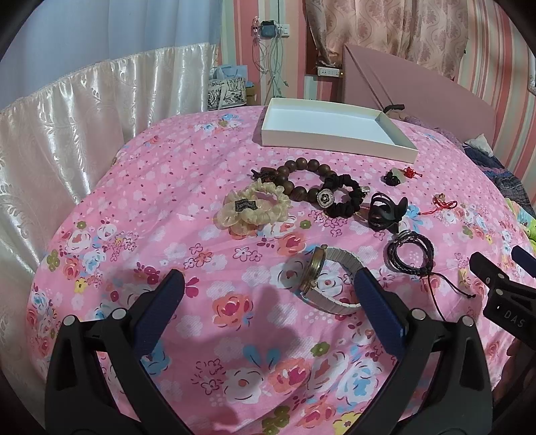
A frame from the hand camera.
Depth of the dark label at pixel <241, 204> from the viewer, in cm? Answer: 24.6 cm
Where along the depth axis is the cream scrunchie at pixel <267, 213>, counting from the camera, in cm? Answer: 23.8 cm
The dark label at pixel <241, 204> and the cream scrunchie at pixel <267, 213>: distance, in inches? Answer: 1.3 in
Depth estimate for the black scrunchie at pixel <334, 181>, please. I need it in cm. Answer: 26.6 cm
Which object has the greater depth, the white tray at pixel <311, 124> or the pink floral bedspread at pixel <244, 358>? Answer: the white tray
